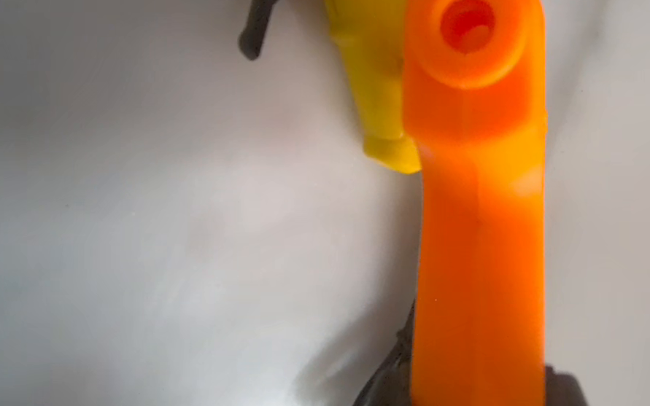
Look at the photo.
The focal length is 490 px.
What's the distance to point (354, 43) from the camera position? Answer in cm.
About 13.3 centimeters
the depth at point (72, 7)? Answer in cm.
About 12.7 centimeters
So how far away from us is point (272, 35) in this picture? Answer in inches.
About 5.6 inches
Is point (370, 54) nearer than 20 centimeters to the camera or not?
Yes
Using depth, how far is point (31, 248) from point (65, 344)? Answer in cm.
About 2.3 centimeters
